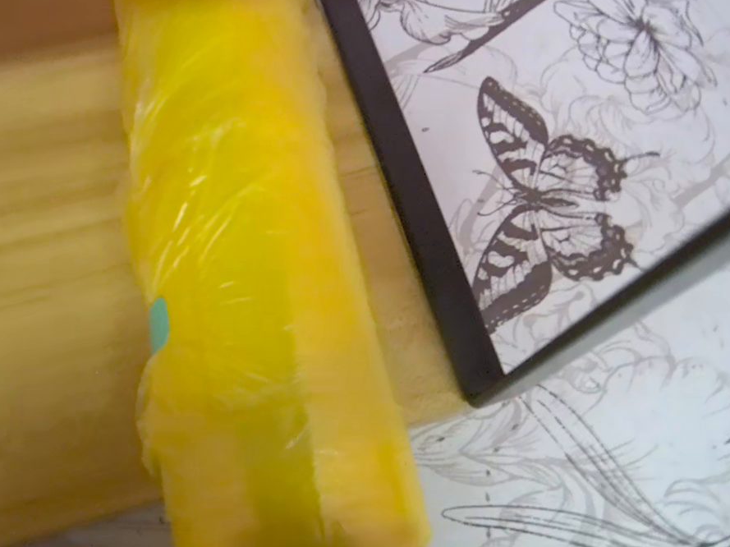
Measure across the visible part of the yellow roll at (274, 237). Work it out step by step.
Physical size ≈ 4.7 cm
Edge pixels: (134, 270), (350, 220)
Apparent size = sqrt((350 - 134)^2 + (270 - 220)^2) = 222 px
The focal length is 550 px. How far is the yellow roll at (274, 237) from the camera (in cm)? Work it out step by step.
Depth = focal length * physical size / apparent size = 550 * 4.7 / 222 = 11.6 cm
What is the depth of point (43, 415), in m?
0.140
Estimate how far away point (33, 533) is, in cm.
13.2
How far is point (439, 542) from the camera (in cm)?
14.5
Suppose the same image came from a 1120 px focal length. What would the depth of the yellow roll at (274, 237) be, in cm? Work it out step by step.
Depth = focal length * physical size / apparent size = 1120 * 4.7 / 222 = 23.7 cm
